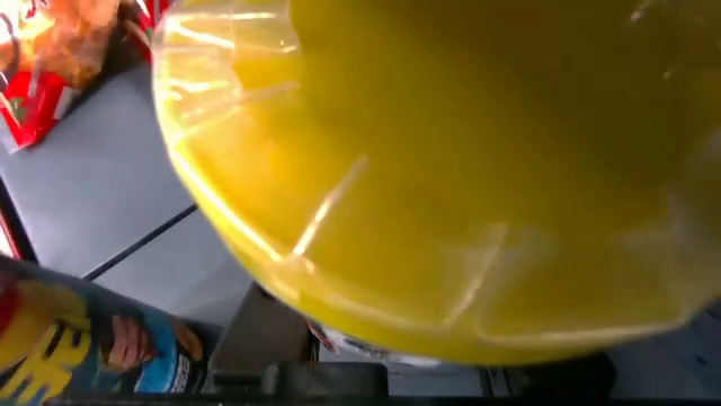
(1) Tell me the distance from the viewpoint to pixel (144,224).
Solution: 28.7cm
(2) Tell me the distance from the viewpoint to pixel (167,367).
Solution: 19.3cm
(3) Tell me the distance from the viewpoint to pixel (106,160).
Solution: 32.0cm
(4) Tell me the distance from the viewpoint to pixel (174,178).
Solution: 30.8cm
